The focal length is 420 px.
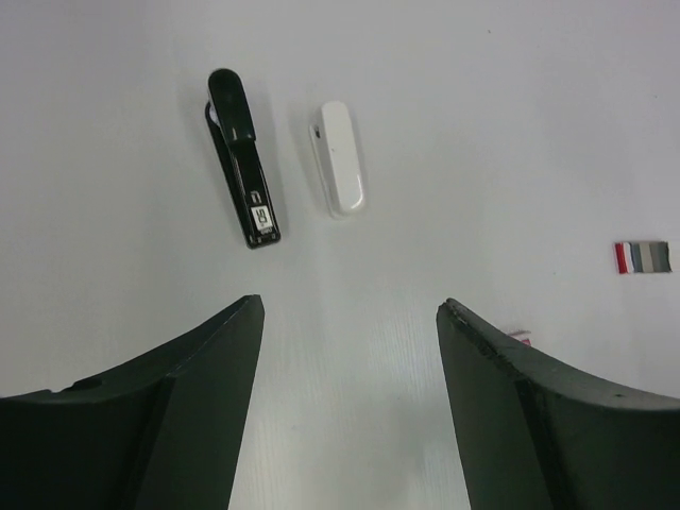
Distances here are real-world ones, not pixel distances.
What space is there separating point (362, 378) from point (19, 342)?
28.7 centimetres

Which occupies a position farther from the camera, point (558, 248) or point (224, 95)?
point (558, 248)

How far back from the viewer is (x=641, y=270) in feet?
1.60

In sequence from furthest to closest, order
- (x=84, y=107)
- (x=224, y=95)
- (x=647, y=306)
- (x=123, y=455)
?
(x=647, y=306), (x=84, y=107), (x=224, y=95), (x=123, y=455)

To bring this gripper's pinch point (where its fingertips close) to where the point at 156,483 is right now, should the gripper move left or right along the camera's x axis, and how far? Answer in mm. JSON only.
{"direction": "left", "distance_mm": 35}

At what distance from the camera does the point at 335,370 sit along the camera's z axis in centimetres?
38.5

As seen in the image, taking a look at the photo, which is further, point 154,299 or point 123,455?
point 154,299

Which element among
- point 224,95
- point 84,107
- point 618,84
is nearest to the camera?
point 224,95

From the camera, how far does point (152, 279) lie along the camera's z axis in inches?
14.19

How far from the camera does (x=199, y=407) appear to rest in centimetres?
9.1

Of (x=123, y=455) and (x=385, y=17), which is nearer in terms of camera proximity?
(x=123, y=455)

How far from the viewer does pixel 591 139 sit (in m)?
0.51

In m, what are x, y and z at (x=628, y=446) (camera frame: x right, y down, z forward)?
(0.034, 0.023, 0.050)

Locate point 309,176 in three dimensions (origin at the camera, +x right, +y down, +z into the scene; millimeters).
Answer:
(-35, -78, 413)

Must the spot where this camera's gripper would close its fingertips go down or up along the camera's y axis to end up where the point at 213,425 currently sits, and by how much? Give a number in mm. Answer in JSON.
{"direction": "down", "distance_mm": 22}

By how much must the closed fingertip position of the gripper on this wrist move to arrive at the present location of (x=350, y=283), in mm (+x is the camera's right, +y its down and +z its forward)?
(4, 8, 255)

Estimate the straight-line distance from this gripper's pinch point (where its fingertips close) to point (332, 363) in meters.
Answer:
0.25

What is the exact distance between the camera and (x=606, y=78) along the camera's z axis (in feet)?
1.77

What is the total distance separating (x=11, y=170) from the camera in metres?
0.35

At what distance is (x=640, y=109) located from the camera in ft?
1.78

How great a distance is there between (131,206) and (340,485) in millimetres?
311

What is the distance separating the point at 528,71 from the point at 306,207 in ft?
1.10

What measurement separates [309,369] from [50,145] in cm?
30.3

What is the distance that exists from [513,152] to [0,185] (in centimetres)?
50.7

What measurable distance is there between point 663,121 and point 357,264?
477 mm

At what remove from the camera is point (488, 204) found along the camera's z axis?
45.8 centimetres

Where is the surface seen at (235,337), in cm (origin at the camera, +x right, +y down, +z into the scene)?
(-3.1, 2.3, 11.7)
